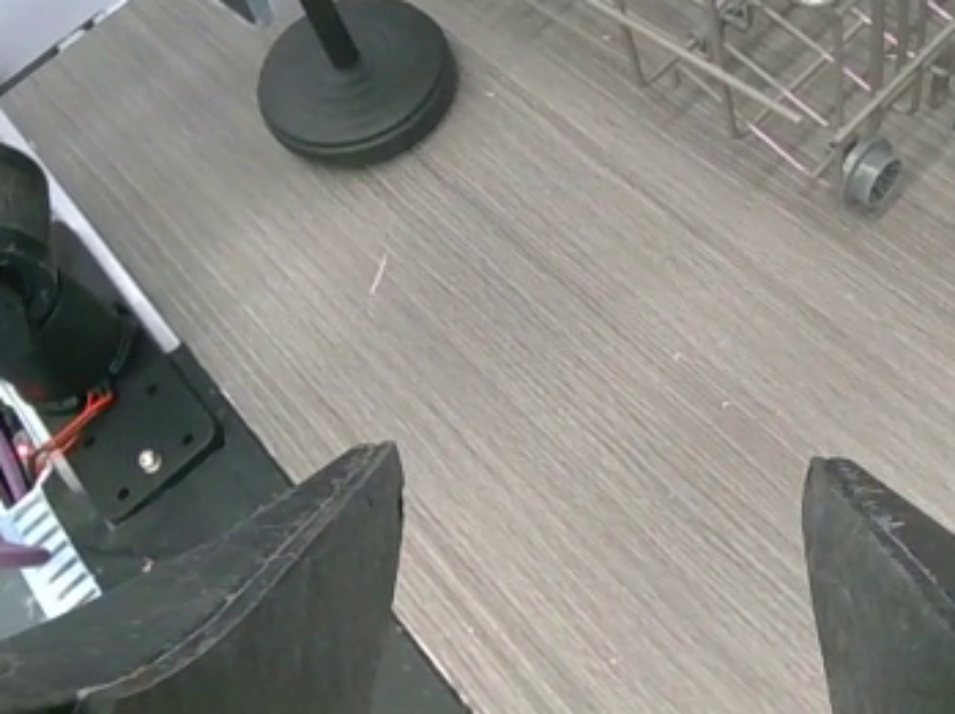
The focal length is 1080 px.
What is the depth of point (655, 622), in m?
0.451
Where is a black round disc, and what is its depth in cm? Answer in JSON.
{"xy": [359, 116], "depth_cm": 59.3}
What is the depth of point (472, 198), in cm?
57.2
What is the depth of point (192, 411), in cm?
53.8
